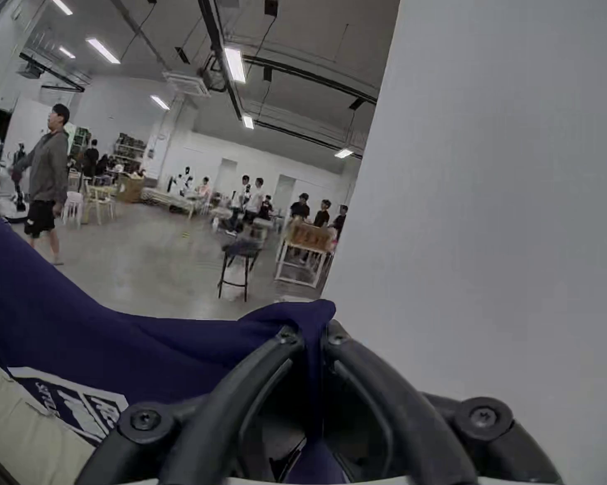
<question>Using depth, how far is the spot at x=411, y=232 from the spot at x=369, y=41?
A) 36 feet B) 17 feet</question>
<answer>B</answer>
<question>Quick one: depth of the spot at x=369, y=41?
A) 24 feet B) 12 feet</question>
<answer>B</answer>
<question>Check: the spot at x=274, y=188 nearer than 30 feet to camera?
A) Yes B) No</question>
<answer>A</answer>
